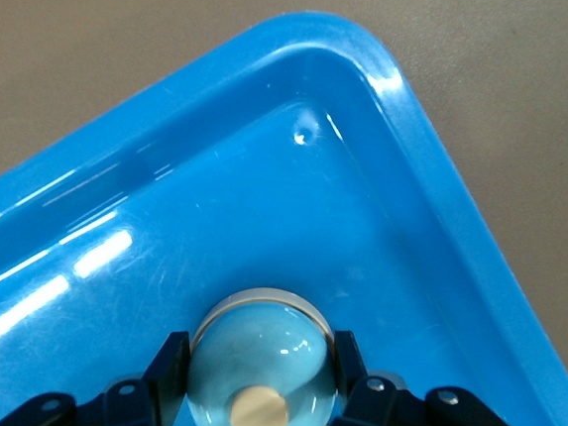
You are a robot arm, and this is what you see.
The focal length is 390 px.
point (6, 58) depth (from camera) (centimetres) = 16.1
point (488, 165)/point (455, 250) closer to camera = point (455, 250)
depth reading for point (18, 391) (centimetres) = 16.8
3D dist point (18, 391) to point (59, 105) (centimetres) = 12.6
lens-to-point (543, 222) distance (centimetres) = 17.1
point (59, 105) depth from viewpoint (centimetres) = 16.3
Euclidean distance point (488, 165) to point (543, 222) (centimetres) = 3.7
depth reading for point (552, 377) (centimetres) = 14.3
